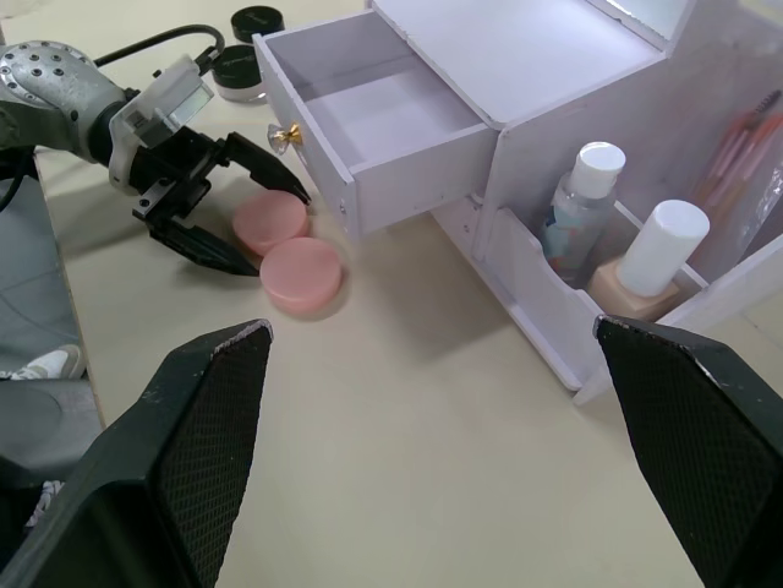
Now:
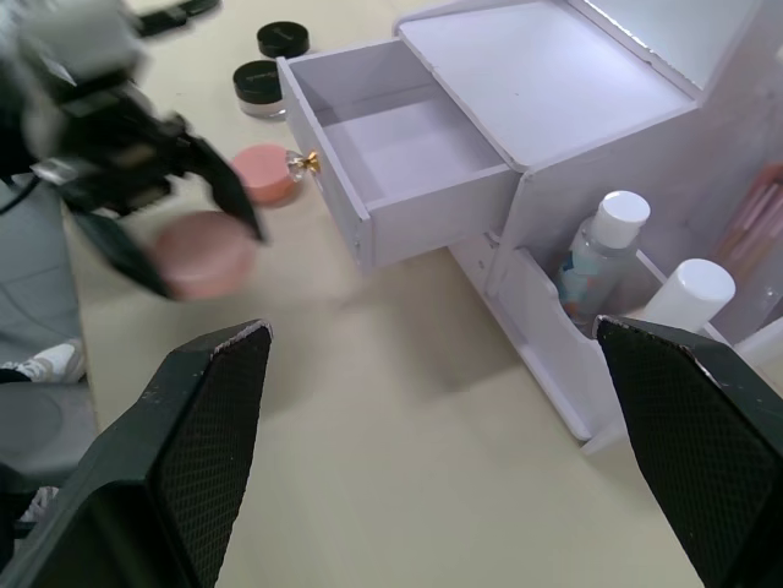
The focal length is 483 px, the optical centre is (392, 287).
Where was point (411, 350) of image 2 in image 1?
[403, 317]
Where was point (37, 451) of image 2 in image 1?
[39, 445]
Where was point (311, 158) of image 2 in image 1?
[293, 131]
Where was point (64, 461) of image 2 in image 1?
[66, 455]
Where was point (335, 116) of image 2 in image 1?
[314, 92]
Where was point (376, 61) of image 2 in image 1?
[351, 34]
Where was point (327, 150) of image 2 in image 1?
[308, 119]
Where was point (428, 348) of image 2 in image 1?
[420, 314]
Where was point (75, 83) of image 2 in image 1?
moved
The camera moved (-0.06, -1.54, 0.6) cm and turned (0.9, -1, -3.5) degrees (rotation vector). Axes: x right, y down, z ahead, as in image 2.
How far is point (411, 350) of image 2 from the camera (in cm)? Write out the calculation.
Match in image 1: (403, 317)
Lens distortion: small
Corrected for the turn = (403, 317) rotated by (-0.9, 1, 3.5) degrees = (409, 326)
Parallax in y = 326 - 350 = -24 px
Pixels from centre = 326 - 287 = 39 px
Depth = (focal length * move down - pixels from centre * move ahead) / parallax = (483 * (-1.54) - 39 * 0.6) / (-24) = (-743.82 - 23.4) / (-24) = -767.22 / (-24) = 32.0 cm
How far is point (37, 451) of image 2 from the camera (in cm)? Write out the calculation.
Match in image 1: (39, 445)
Lens distortion: small
Corrected for the turn = (39, 445) rotated by (-0.9, 1, 3.5) degrees = (41, 430)
Parallax in y = 430 - 451 = -21 px
Pixels from centre = 430 - 287 = 143 px
Depth = (focal length * move down - pixels from centre * move ahead) / parallax = (483 * (-1.54) - 143 * 0.6) / (-21) = (-743.82 - 85.8) / (-21) = -829.62 / (-21) = 39.5 cm
